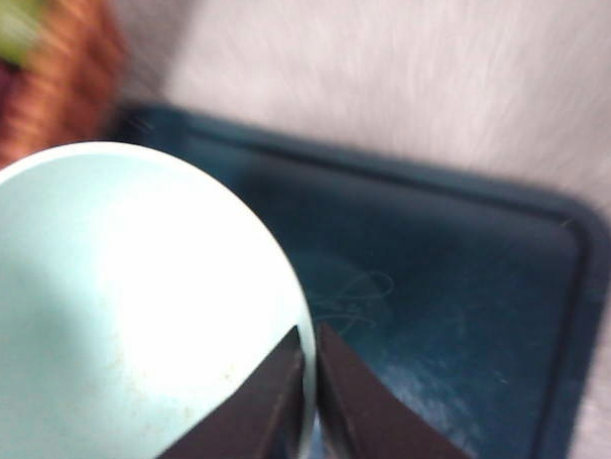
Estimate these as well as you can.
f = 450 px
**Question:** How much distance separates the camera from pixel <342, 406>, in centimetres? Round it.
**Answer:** approximately 8cm

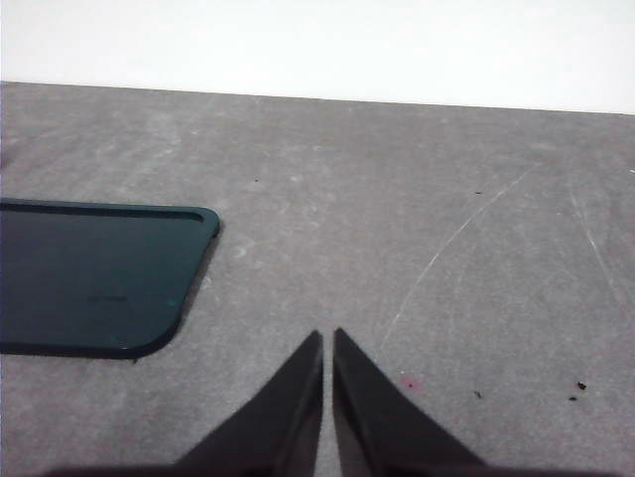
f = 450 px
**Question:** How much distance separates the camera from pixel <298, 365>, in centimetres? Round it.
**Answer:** approximately 10cm

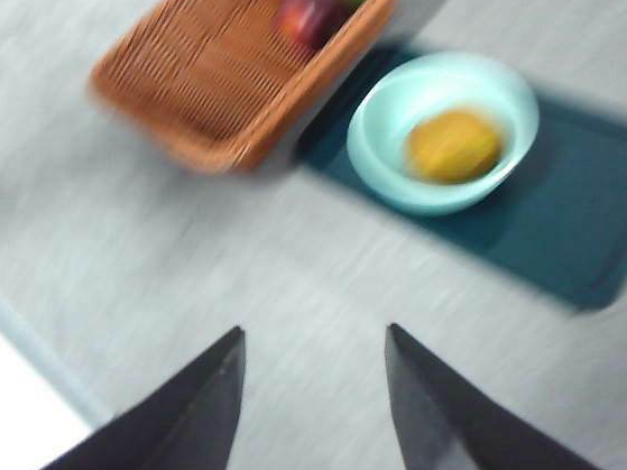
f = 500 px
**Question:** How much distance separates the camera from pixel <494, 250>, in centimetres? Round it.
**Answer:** approximately 36cm

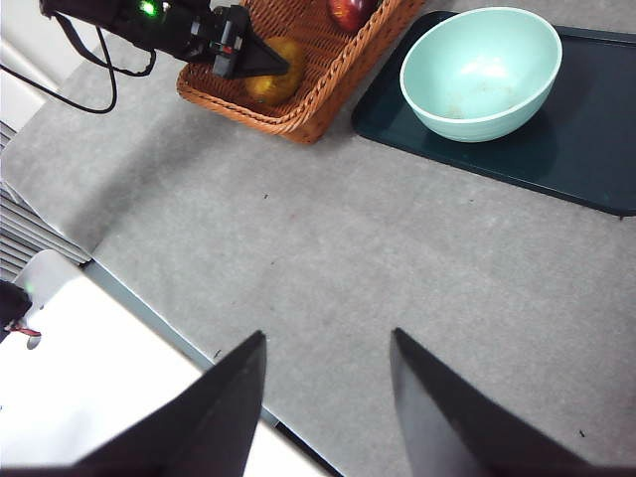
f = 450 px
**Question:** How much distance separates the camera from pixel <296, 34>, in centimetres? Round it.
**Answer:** approximately 54cm

